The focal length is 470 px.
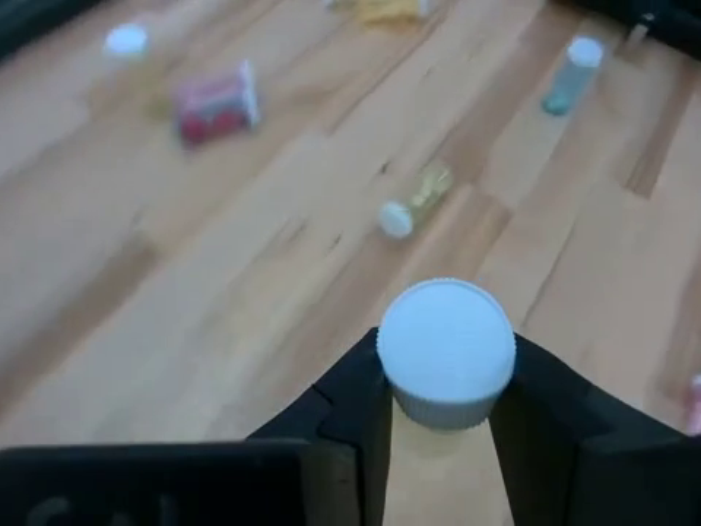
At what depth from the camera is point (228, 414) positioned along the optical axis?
280 mm

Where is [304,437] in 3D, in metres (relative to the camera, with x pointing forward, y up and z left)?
(0.061, -0.022, 0.006)

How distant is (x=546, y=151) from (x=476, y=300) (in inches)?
13.58

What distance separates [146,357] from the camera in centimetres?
29.4

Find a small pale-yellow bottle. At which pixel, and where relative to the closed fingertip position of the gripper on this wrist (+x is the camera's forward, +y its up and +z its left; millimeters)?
[444, 358], offset (-23, 3, 2)

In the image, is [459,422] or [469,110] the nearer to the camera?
[459,422]

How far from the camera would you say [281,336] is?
0.303 meters

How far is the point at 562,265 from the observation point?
0.337 m

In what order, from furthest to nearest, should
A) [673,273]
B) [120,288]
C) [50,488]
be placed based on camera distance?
[673,273]
[120,288]
[50,488]

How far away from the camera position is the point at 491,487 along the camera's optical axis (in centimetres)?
26.5

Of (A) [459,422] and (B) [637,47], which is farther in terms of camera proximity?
(B) [637,47]

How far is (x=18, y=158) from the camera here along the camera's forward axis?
357mm

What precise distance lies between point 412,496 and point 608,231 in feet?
0.806

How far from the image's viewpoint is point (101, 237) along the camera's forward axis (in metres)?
0.330

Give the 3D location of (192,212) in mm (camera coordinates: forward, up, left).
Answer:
(343, 35, 110)

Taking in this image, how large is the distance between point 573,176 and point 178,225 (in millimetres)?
308

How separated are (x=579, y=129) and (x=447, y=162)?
5.21 inches

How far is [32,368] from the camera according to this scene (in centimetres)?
28.8
